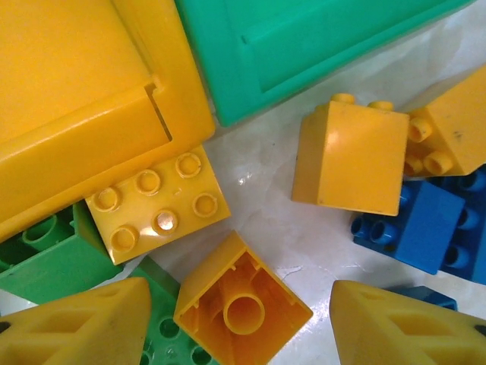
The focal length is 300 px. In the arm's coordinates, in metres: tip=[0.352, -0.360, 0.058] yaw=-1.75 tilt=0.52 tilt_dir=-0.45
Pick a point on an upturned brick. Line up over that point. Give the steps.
Upturned brick: at (243, 300)
Where the gripper would land: (239, 292)
Offset right in the picture ≈ 0.002 m
Offset up in the picture ≈ -0.005 m
Picture right, in the arm's axes = (cos(yaw), sin(yaw)) = (cos(-1.75), sin(-1.75)) = (-0.178, -0.984)
Picture up, in the arm's axes = (-sin(yaw), cos(yaw)) = (0.984, -0.178)
Move = offset right * picture right + offset up * picture up = 0.002 * (-0.178, -0.984) + (-0.005) * (0.984, -0.178) = (-0.005, -0.001) m
Target = tip + move = (0.352, -0.360) + (-0.005, -0.001) = (0.347, -0.361) m
Length of the move = sqrt((-0.005)^2 + (-0.001)^2) = 0.005 m
Lined up to begin with (within 0.02 m)? 0.005 < 0.02, so yes
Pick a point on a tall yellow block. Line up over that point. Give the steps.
Tall yellow block: at (351, 156)
Where the gripper would land: (239, 292)
Offset right in the picture ≈ 0.042 m
Offset up in the picture ≈ 0.045 m
Picture right, in the arm's axes = (cos(yaw), sin(yaw)) = (cos(-1.75), sin(-1.75)) = (-0.178, -0.984)
Picture up, in the arm's axes = (-sin(yaw), cos(yaw)) = (0.984, -0.178)
Move = offset right * picture right + offset up * picture up = 0.042 * (-0.178, -0.984) + 0.045 * (0.984, -0.178) = (0.037, -0.049) m
Target = tip + move = (0.352, -0.360) + (0.037, -0.049) = (0.389, -0.409) m
Length of the move = sqrt(0.037^2 + (-0.049)^2) = 0.061 m
Lined up to begin with (within 0.02 m)? 0.061 >= 0.02, so no
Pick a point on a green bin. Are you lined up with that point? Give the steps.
Green bin: at (304, 46)
Where the gripper would land: (239, 292)
Offset right in the picture ≈ 0.020 m
Offset up in the picture ≈ 0.079 m
Picture right, in the arm's axes = (cos(yaw), sin(yaw)) = (cos(-1.75), sin(-1.75)) = (-0.178, -0.984)
Picture up, in the arm's axes = (-sin(yaw), cos(yaw)) = (0.984, -0.178)
Move = offset right * picture right + offset up * picture up = 0.020 * (-0.178, -0.984) + 0.079 * (0.984, -0.178) = (0.074, -0.034) m
Target = tip + move = (0.352, -0.360) + (0.074, -0.034) = (0.426, -0.394) m
Length of the move = sqrt(0.074^2 + (-0.034)^2) = 0.081 m
Lined up (within 0.02 m)? 0.081 >= 0.02, so no
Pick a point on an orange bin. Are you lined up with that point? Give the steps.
Orange bin: at (77, 99)
Where the gripper would land: (239, 292)
Offset right in the picture ≈ -0.063 m
Offset up in the picture ≈ 0.070 m
Picture right, in the arm's axes = (cos(yaw), sin(yaw)) = (cos(-1.75), sin(-1.75)) = (-0.178, -0.984)
Picture up, in the arm's axes = (-sin(yaw), cos(yaw)) = (0.984, -0.178)
Move = offset right * picture right + offset up * picture up = -0.063 * (-0.178, -0.984) + 0.070 * (0.984, -0.178) = (0.080, 0.050) m
Target = tip + move = (0.352, -0.360) + (0.080, 0.050) = (0.432, -0.310) m
Length of the move = sqrt(0.080^2 + 0.050^2) = 0.094 m
Lined up (within 0.02 m)? 0.094 >= 0.02, so no
